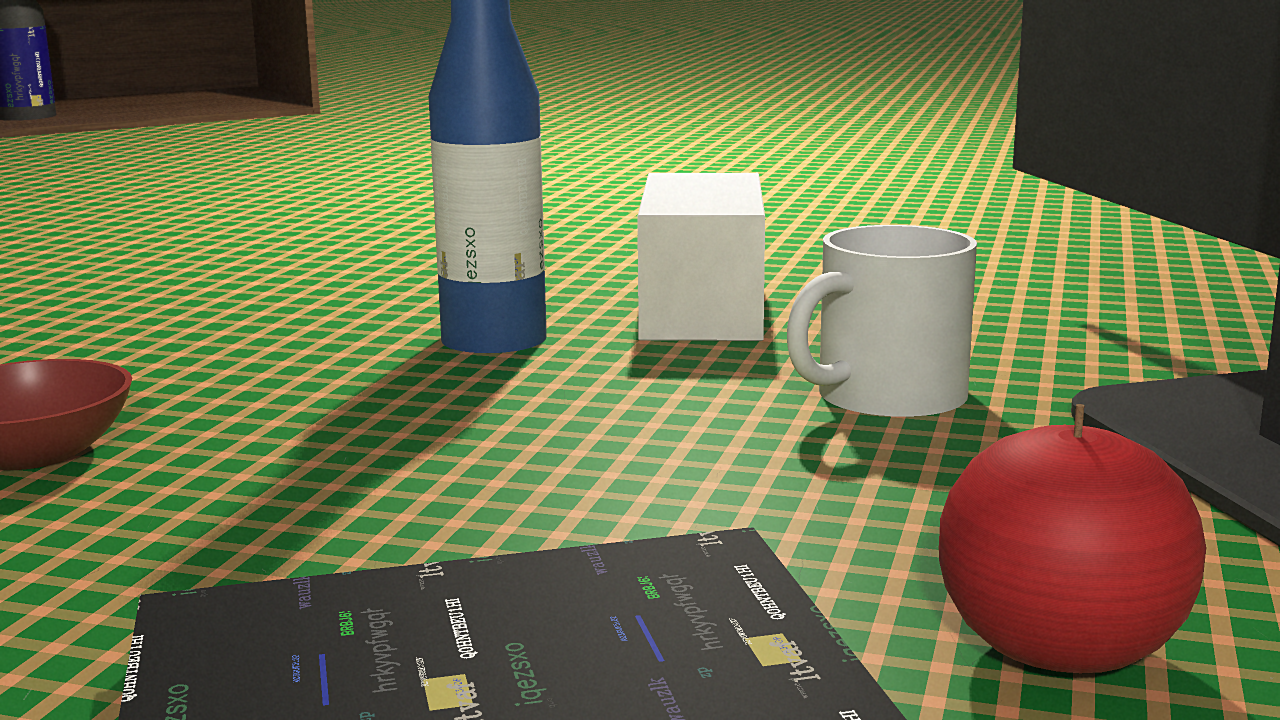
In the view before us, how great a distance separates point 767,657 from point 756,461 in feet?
0.707

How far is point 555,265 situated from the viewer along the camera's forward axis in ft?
3.320

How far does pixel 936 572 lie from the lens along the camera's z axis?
544mm

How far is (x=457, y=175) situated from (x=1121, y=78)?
0.354 metres

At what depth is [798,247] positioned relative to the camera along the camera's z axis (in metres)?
1.057

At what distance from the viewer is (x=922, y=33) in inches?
108.06

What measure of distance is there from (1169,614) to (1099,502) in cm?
4.1

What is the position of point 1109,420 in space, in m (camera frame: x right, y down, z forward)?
(0.213, 0.027, 0.670)

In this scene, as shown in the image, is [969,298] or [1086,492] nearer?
[1086,492]

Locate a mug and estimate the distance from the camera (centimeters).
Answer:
(889,320), 69.5 centimeters

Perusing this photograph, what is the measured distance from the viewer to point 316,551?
0.567 metres

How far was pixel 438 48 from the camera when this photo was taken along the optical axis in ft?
8.393

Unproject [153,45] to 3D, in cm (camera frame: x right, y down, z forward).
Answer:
(-62.4, -40.3, 189.7)

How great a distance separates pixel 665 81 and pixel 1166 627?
5.493ft

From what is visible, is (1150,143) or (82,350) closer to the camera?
(1150,143)

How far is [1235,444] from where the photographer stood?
63.9cm

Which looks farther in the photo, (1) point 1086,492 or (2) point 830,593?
(2) point 830,593

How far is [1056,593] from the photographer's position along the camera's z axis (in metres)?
0.436
